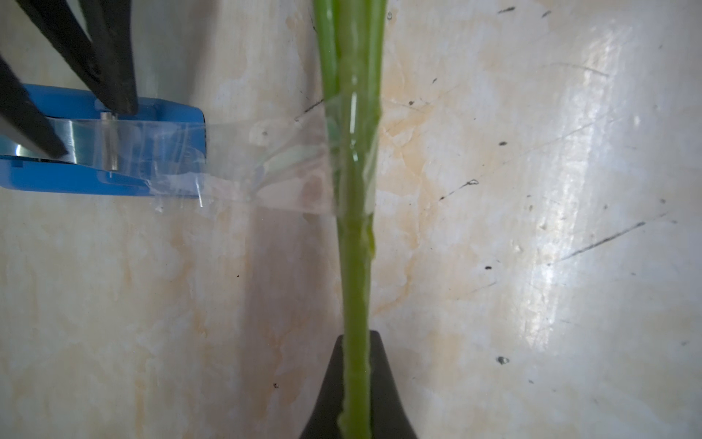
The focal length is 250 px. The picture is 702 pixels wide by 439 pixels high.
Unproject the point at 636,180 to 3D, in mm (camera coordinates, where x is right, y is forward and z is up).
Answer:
(107, 93, 11)

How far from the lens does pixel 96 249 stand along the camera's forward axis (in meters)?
0.189

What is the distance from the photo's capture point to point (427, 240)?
0.382 feet

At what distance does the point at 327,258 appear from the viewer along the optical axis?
132mm

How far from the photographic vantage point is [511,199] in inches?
4.15

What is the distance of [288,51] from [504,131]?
11.3 cm

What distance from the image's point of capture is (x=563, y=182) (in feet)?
0.327

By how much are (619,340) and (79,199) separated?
0.338m

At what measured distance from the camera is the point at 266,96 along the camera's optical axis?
5.39 inches

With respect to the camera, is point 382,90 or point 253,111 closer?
point 382,90

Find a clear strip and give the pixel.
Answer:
(266, 159)

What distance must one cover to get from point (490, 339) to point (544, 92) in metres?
0.101

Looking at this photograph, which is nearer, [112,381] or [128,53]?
[128,53]

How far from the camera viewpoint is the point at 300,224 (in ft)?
0.445

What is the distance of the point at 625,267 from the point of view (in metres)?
0.095

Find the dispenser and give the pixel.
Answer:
[113, 175]

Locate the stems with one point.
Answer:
(353, 152)

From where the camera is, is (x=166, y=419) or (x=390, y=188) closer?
(x=390, y=188)

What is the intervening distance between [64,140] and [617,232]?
0.840 ft

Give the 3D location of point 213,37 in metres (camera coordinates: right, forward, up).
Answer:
(-0.083, 0.145, 0.096)
